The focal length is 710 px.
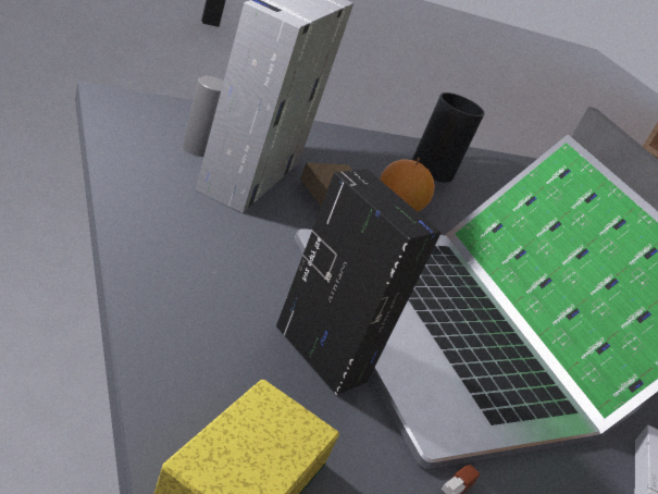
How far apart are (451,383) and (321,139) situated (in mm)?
477

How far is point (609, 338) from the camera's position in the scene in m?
0.700

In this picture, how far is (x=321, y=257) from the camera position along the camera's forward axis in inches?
23.40

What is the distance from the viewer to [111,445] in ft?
4.508

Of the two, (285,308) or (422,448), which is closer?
(422,448)

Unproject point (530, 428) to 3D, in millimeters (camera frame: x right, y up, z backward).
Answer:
(183, -165, -635)

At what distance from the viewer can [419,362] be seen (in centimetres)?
66.0

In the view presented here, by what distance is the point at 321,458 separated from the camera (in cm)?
50.8

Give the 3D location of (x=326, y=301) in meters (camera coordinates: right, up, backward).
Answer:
(-0.002, -0.046, -0.598)

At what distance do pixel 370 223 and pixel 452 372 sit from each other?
7.88 inches

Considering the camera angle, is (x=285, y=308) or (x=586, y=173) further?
(x=586, y=173)

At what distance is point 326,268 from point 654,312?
343 millimetres

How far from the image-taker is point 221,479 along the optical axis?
45.9 cm

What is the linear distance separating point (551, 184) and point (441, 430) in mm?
368

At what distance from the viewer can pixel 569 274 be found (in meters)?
0.759

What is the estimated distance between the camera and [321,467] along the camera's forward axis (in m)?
0.534

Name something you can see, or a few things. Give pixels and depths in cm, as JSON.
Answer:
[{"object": "cylinder", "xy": [202, 114], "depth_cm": 83.4}, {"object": "sponge", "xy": [248, 457], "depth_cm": 47.9}, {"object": "box", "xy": [355, 278], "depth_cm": 56.8}, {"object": "laptop", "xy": [551, 317], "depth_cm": 74.7}]
